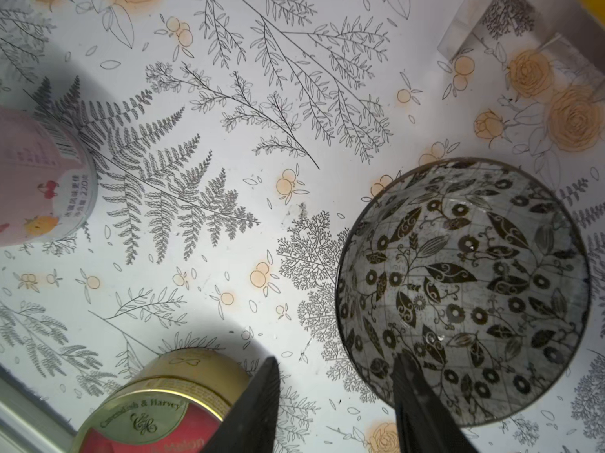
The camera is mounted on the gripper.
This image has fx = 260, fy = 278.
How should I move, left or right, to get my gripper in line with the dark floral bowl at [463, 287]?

right

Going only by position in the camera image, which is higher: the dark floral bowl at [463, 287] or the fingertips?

the dark floral bowl at [463, 287]

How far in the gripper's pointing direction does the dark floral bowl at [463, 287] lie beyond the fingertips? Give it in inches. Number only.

2.7

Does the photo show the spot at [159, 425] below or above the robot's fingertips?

below

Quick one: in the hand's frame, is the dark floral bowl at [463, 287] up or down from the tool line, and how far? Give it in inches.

down by 0.8

